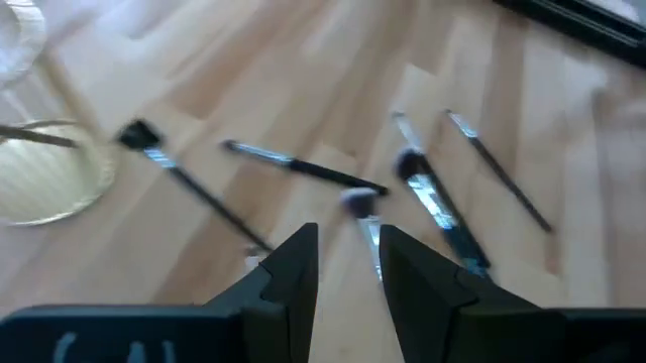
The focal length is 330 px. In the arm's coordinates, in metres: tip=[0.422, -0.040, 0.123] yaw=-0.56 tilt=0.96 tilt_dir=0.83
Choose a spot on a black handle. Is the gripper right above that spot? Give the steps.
Black handle: pixel (299, 165)
Where the gripper would land: (298, 314)
Error right in the image ≈ -0.005 m
Error up in the image ≈ 0.103 m
Image right, in the arm's axes = (cos(yaw), sin(yaw)) = (cos(-0.56), sin(-0.56)) = (0.847, -0.531)
Image up, in the arm's axes = (-sin(yaw), cos(yaw)) = (0.531, 0.847)
Move = error right · image right + error up · image up = -0.005 · (0.847, -0.531) + 0.103 · (0.531, 0.847) = (0.050, 0.090) m
Target = tip + move = (0.422, -0.040) + (0.050, 0.090) = (0.472, 0.050) m
Distance to move = √(0.050² + 0.090²) = 0.103 m
Lined up (within 0.02 m)? 0.103 ≥ 0.02, so no
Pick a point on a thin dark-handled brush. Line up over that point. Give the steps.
Thin dark-handled brush: pixel (409, 170)
Where the gripper would land: (298, 314)
Error right in the image ≈ 0.085 m
Error up in the image ≈ 0.113 m
Image right, in the arm's axes = (cos(yaw), sin(yaw)) = (cos(-0.56), sin(-0.56)) = (0.847, -0.531)
Image up, in the arm's axes = (-sin(yaw), cos(yaw)) = (0.531, 0.847)
Move = error right · image right + error up · image up = 0.085 · (0.847, -0.531) + 0.113 · (0.531, 0.847) = (0.132, 0.051) m
Target = tip + move = (0.422, -0.040) + (0.132, 0.051) = (0.554, 0.011) m
Distance to move = √(0.132² + 0.051²) = 0.142 m
Lined up before the move (within 0.02 m)? 0.142 ≥ 0.02, so no
